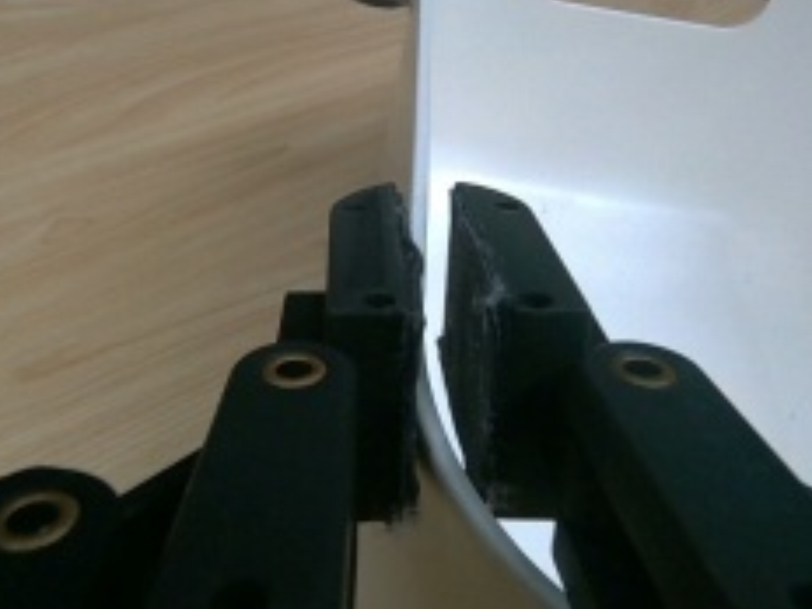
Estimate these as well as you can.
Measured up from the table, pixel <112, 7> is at 0.0cm.
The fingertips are 13.0cm off the table.
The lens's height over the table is 21.2cm.
